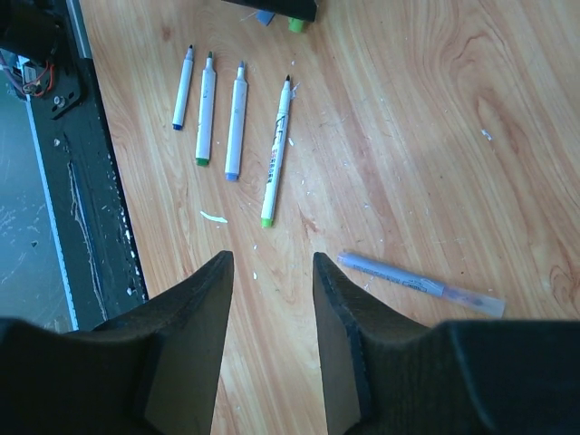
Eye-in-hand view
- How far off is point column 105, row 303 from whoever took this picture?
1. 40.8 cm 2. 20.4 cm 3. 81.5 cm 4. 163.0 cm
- 1
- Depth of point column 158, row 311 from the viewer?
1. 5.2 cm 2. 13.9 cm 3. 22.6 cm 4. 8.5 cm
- 4
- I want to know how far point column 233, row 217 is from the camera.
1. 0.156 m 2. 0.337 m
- 2
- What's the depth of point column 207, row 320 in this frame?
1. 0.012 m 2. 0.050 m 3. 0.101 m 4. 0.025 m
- 3
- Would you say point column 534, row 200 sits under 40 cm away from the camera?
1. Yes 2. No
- 1
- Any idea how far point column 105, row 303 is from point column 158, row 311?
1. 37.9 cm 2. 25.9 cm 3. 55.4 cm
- 1
